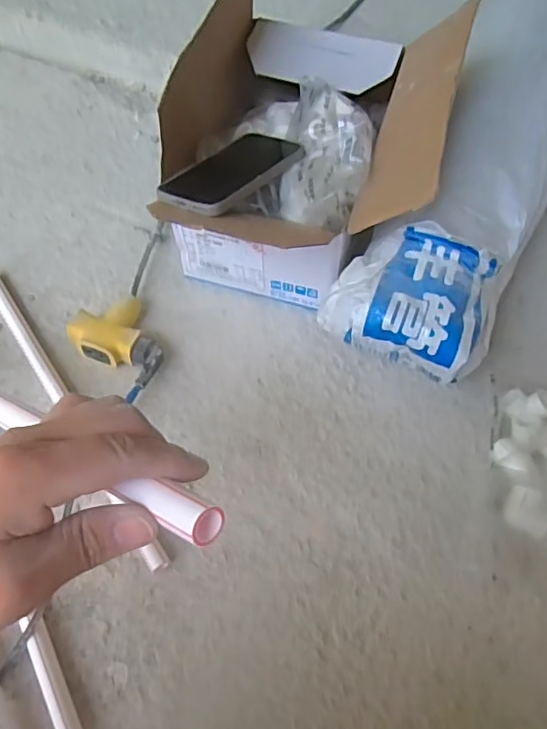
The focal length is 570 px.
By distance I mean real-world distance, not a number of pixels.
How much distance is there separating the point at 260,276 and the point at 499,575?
0.414 meters

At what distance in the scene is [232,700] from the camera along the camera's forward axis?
50.6 cm

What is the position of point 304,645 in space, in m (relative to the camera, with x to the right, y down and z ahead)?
(0.029, 0.265, 0.526)

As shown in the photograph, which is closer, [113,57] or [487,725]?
[487,725]

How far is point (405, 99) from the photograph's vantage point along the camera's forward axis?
639 millimetres

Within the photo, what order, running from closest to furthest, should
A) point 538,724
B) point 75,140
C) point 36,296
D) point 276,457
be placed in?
point 538,724 → point 276,457 → point 36,296 → point 75,140

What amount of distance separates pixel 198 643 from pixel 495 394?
1.329 feet

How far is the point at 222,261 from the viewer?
2.261ft

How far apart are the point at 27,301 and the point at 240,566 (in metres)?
0.430

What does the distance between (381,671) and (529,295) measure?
0.484 meters

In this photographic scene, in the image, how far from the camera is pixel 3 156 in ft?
2.815

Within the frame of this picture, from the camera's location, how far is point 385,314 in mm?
561

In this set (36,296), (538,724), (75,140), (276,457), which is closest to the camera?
(538,724)

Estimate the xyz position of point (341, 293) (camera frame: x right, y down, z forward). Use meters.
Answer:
(0.070, -0.073, 0.602)

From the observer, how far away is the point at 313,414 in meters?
0.648

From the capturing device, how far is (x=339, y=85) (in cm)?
70.0

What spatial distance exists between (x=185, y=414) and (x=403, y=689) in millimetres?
355

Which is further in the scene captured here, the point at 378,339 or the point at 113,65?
the point at 113,65

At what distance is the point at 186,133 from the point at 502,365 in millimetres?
433

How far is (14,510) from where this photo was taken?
0.744ft

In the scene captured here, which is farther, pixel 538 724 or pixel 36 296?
pixel 36 296

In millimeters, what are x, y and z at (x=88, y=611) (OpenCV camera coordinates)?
(-182, 244, 549)

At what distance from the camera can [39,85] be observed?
3.061 ft
